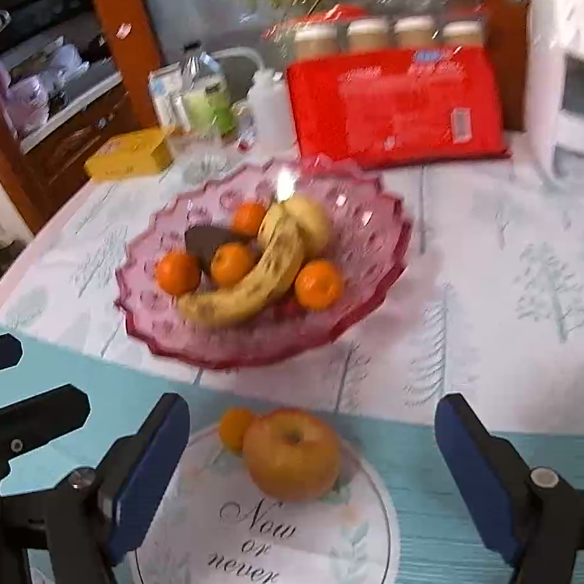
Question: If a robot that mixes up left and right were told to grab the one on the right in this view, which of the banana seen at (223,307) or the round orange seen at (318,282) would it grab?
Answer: the banana

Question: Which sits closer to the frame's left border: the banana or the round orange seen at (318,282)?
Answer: the banana

